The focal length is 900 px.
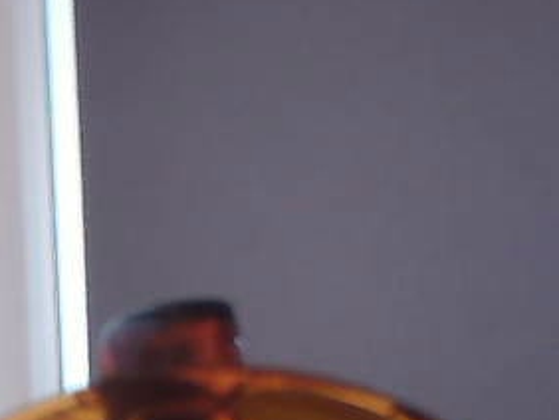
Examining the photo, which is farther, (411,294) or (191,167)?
(191,167)

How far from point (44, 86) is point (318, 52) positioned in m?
0.17

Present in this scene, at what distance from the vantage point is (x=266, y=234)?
0.48 m

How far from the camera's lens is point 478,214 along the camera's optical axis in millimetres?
451

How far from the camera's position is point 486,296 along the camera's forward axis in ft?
1.47

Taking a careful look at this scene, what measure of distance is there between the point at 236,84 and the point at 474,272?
0.536 ft

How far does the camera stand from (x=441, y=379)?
451mm

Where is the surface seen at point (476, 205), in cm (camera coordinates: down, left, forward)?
(-0.3, -10.0, 45.2)

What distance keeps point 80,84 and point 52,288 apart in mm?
117

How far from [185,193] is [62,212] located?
0.300 ft

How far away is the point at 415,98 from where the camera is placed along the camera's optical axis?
46.5 centimetres

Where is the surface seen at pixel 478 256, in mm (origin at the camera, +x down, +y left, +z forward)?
(23, -101, 450)

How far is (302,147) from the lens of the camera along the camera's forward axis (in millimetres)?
481

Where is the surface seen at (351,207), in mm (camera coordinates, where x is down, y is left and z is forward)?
(-2, -38, 471)

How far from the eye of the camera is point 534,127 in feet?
1.47

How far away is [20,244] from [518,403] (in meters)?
0.28

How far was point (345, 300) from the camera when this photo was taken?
46.8 centimetres

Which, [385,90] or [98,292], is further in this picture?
[98,292]

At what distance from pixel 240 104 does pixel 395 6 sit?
9.7 centimetres

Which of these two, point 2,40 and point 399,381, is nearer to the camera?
point 399,381

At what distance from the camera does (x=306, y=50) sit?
48.4 cm
